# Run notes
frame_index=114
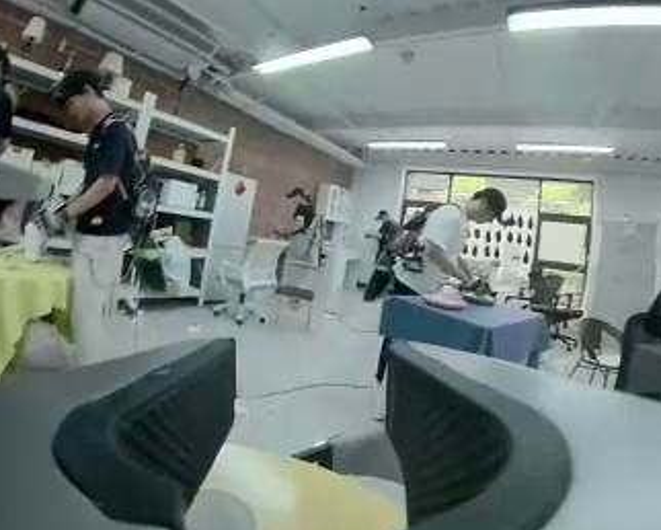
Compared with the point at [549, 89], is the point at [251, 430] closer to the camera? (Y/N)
Y
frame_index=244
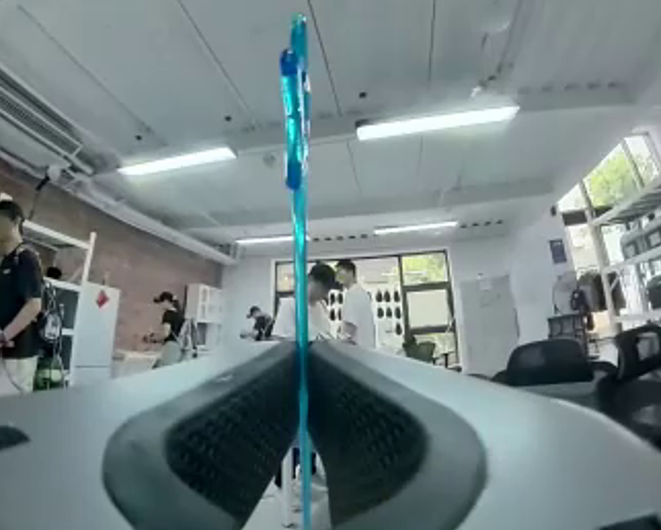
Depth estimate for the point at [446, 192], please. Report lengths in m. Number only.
4.1
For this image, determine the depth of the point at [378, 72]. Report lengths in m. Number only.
2.0
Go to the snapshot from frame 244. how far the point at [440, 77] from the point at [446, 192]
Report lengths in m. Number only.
2.3
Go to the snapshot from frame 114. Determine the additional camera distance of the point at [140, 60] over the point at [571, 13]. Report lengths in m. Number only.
1.4
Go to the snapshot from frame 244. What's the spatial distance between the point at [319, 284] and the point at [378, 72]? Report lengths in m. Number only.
1.6
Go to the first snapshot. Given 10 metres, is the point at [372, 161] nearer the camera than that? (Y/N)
Y
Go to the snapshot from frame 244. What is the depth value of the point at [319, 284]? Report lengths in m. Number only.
2.2
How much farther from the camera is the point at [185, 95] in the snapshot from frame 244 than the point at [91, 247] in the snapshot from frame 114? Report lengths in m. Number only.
0.8
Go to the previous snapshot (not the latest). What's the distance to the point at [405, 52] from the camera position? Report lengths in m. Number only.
2.5
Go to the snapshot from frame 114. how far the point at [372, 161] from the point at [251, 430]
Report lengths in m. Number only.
5.5
